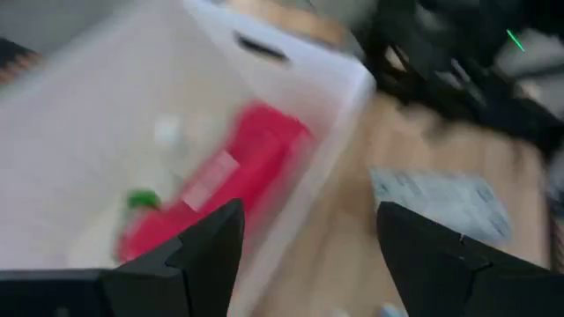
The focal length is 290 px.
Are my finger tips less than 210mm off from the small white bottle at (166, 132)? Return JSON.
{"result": false}
